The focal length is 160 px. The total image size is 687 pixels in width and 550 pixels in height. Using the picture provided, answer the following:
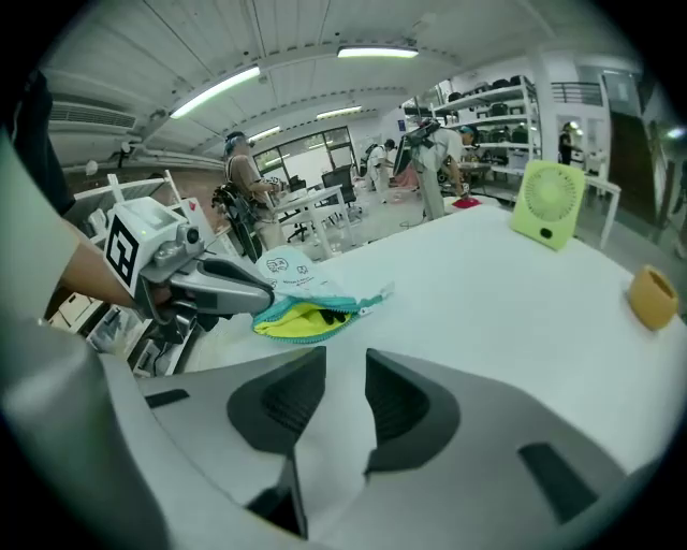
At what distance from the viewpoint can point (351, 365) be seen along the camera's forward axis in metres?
0.161

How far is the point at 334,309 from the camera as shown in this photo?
7.78 inches

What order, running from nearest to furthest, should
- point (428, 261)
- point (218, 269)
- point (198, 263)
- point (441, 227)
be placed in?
point (198, 263) → point (218, 269) → point (428, 261) → point (441, 227)

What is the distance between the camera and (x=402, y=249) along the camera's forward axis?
1.046 ft

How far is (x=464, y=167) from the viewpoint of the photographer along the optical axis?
201.8cm

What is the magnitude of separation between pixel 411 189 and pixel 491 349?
11.853ft

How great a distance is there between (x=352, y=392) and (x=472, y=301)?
0.179 meters

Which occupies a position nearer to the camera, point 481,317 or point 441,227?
point 481,317

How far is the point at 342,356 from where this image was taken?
0.568 feet

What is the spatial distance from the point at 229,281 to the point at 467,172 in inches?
122.62

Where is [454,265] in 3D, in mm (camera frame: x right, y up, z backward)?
(176, 11, -236)

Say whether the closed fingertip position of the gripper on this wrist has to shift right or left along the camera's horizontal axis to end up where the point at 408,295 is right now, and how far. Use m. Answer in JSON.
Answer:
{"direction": "right", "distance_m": 0.094}

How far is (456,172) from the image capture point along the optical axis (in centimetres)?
133.4

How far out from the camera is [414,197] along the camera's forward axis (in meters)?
3.248

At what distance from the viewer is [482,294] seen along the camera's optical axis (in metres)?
0.177

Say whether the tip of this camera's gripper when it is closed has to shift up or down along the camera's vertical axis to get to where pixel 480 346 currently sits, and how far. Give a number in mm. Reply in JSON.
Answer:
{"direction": "down", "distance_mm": 23}

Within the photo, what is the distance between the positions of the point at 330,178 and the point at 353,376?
272.4cm

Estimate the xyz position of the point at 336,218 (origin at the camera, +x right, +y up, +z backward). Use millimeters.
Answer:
(-224, 1201, -3507)

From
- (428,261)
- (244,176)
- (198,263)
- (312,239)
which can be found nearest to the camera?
(198,263)

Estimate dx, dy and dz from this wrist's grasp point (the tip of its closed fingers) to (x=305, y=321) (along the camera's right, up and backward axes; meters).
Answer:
(-0.043, -0.007, -0.083)

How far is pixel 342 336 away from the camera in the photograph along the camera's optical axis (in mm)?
195

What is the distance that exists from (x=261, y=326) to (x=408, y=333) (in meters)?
0.163

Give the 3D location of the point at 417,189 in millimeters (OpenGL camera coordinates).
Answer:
(1461, 1722, -3006)

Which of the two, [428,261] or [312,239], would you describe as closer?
[428,261]

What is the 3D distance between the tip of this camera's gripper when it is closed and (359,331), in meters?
0.094

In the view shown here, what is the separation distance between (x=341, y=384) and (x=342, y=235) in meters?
2.488

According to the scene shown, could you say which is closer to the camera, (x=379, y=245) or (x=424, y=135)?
(x=379, y=245)
